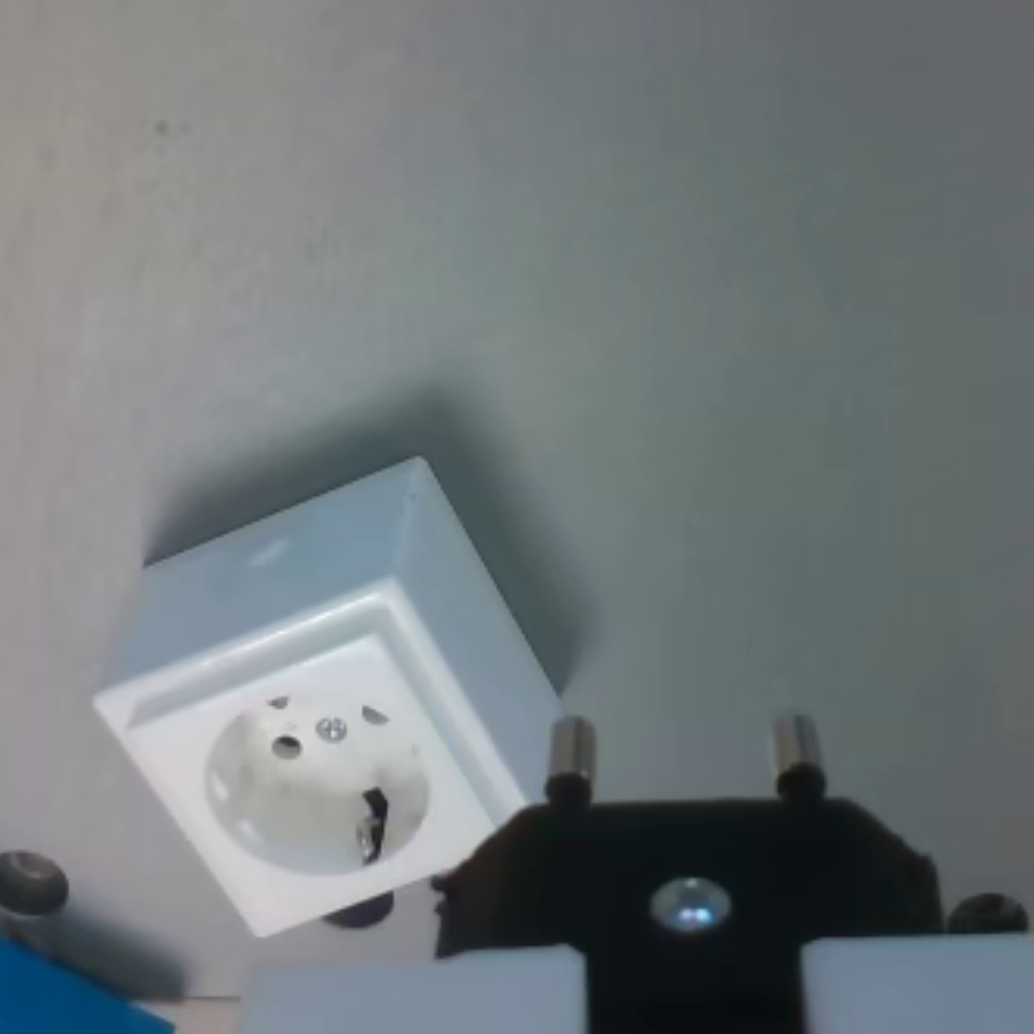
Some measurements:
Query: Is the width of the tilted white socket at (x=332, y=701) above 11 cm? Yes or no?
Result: No.
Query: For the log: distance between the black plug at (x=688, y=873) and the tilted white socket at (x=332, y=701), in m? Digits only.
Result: 0.244
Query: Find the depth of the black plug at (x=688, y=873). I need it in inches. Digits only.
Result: 4.6
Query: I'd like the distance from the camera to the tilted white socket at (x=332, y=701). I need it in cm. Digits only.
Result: 35.3
